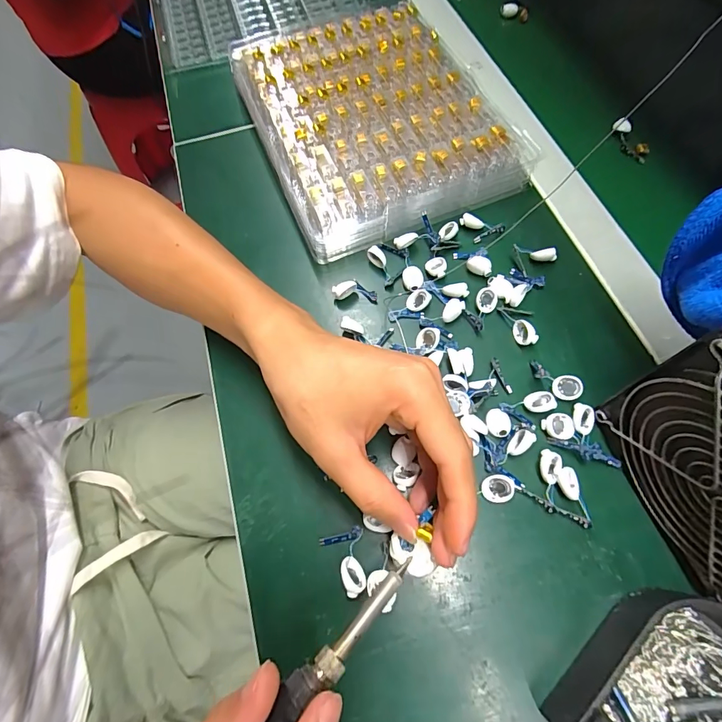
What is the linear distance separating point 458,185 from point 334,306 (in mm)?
136

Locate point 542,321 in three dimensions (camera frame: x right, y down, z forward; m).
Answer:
(0.133, -0.030, 0.300)

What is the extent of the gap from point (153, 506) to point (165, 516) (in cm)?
1.6

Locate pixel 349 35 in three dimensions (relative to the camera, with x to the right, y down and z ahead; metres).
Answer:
(-0.011, -0.320, 0.386)

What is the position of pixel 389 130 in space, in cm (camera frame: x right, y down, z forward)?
(2.4, -19.3, 33.4)

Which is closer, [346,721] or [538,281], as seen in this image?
[346,721]

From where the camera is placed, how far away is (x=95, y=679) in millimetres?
363

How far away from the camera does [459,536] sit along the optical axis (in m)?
0.20

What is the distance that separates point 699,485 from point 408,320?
187 millimetres

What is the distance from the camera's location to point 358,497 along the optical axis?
21.1 cm

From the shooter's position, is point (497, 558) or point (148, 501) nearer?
point (497, 558)

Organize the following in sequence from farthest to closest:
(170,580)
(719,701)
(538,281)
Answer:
(170,580) > (538,281) > (719,701)

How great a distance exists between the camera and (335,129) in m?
0.34

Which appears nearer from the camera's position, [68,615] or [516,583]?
[516,583]

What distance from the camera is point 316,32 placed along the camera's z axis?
38.5 centimetres

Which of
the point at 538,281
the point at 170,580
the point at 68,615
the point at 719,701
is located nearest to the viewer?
the point at 719,701

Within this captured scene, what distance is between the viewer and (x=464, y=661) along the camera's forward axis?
0.751ft

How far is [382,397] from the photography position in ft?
0.66

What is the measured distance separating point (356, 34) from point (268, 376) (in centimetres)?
36.7

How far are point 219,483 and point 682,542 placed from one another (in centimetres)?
35.5

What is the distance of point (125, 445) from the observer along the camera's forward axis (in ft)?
1.45

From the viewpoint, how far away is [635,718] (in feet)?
0.69

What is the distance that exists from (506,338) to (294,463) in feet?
0.56
